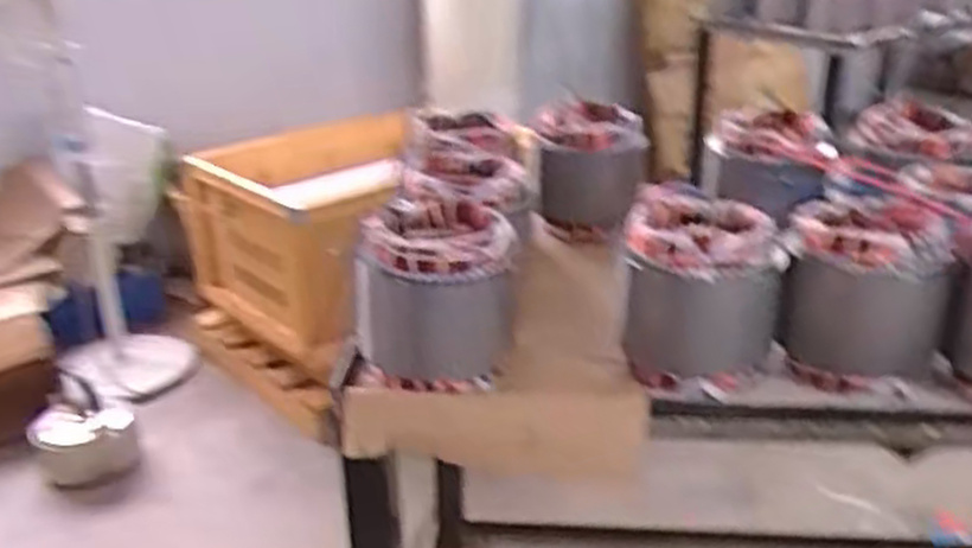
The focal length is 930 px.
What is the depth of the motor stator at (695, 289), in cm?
93.8
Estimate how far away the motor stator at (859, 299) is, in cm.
93.4
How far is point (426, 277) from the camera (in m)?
0.864
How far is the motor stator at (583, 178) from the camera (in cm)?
130.3
